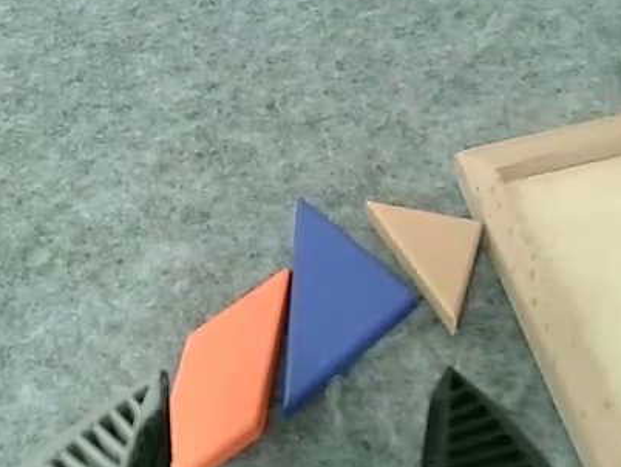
depth reading for the surface at 128,169: 23.3 cm
depth reading for the surface at 308,339: 18.1 cm
depth reading for the surface at 583,263: 19.8 cm
depth reading for the surface at 119,110: 24.8 cm
depth reading for the surface at 318,364: 17.8 cm
depth reading for the surface at 488,98: 23.6 cm
distance between the surface at 128,169 and the surface at 318,364: 10.1 cm
